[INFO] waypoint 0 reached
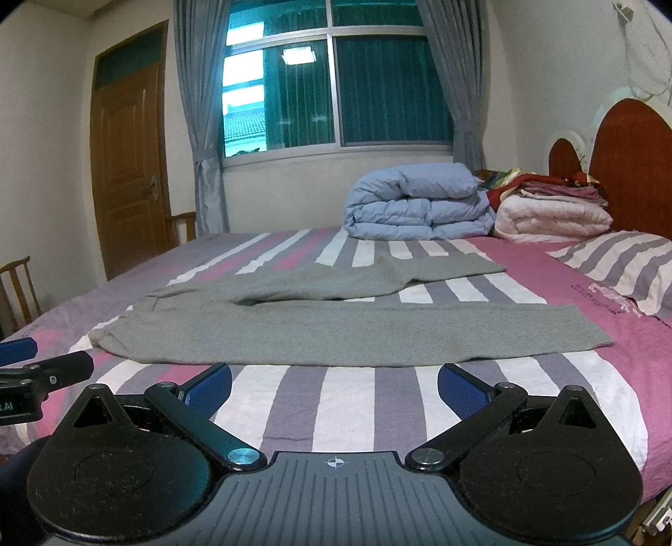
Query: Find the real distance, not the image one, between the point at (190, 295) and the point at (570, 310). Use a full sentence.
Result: From the point at (190, 295) to the point at (570, 310) it is 2.7 ft.
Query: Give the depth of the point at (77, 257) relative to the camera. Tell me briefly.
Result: The depth at the point at (77, 257) is 5.9 ft.
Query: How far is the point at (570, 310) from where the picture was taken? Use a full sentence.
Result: The point at (570, 310) has a depth from the camera of 1.5 ft.
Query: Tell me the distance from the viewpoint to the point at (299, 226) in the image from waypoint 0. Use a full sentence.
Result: The estimated depth of the point at (299, 226) in the image from waypoint 0 from the camera is 6.6 ft.
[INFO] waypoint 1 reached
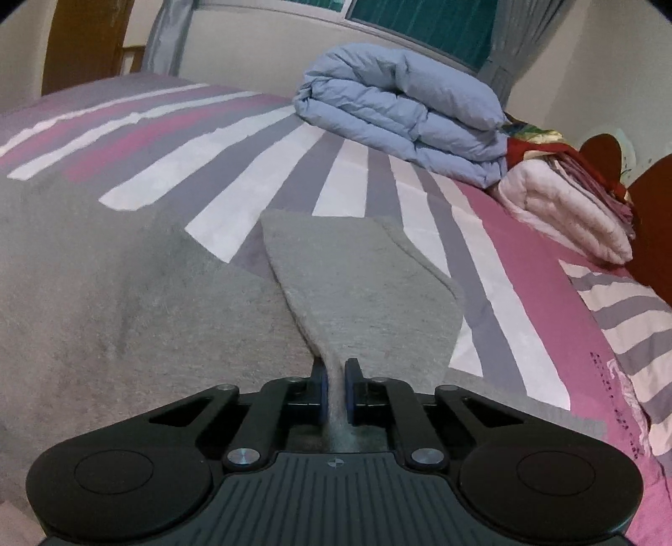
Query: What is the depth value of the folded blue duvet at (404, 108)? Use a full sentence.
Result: From the lens, the folded blue duvet at (404, 108) is about 2.1 ft away.
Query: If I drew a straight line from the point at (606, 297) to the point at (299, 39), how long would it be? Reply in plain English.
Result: Straight-line distance, the point at (606, 297) to the point at (299, 39): 5.3 ft.
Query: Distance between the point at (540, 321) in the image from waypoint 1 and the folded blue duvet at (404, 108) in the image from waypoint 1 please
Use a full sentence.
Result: The actual distance between the point at (540, 321) in the image from waypoint 1 and the folded blue duvet at (404, 108) in the image from waypoint 1 is close to 1.8 ft.
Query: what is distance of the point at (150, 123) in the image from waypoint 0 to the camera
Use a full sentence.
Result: As far as I can tell, the point at (150, 123) in the image from waypoint 0 is 5.7 ft from the camera.
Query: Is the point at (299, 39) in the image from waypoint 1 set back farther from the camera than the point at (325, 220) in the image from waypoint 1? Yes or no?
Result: Yes.
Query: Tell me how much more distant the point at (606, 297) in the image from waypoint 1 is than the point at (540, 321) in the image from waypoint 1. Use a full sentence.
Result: The point at (606, 297) in the image from waypoint 1 is farther from the camera than the point at (540, 321) in the image from waypoint 1 by 0.4 ft.
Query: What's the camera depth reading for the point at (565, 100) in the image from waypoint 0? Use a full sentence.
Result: The z-distance from the camera to the point at (565, 100) in the image from waypoint 0 is 3.4 ft.
